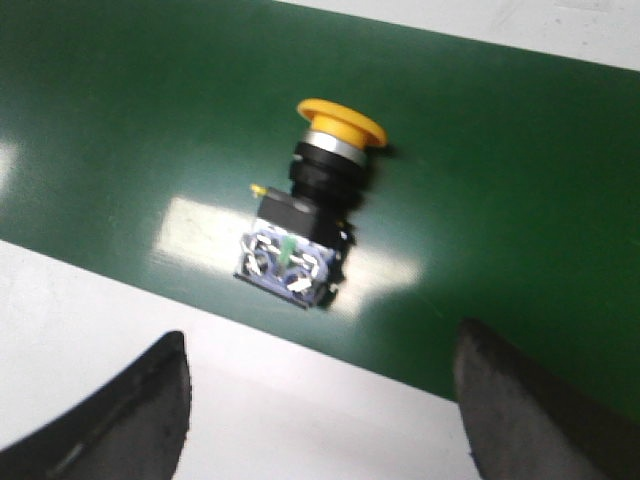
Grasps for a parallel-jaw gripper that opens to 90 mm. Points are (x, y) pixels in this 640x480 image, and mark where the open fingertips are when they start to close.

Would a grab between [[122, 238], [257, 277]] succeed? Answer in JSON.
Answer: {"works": false, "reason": "finger_hits_object"}

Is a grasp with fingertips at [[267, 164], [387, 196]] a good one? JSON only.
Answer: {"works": true}

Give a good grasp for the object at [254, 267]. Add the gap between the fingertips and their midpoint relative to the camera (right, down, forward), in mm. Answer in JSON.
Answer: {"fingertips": [[214, 183], [400, 237]], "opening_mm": 87, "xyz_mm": [-6, -8, 215]}

